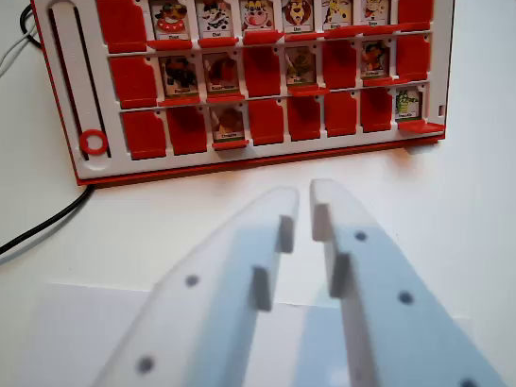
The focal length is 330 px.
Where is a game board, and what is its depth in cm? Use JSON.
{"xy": [252, 65], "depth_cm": 25.0}
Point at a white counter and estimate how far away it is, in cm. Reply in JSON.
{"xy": [498, 215], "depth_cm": 26.2}
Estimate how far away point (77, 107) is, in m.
0.237
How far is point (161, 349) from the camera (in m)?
0.053
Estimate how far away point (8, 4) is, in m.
0.376
